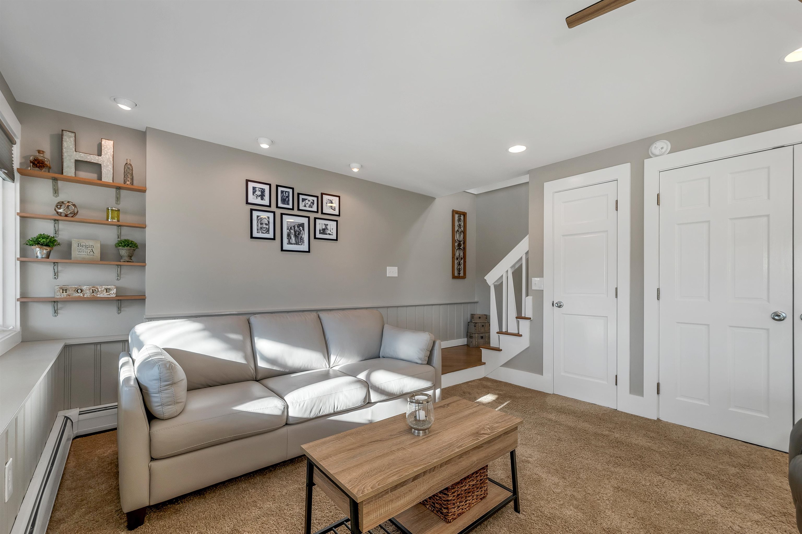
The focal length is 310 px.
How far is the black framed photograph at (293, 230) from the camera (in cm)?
324.2
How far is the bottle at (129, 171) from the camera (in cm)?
243.3
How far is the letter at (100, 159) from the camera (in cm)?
233.1
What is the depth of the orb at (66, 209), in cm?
222.1
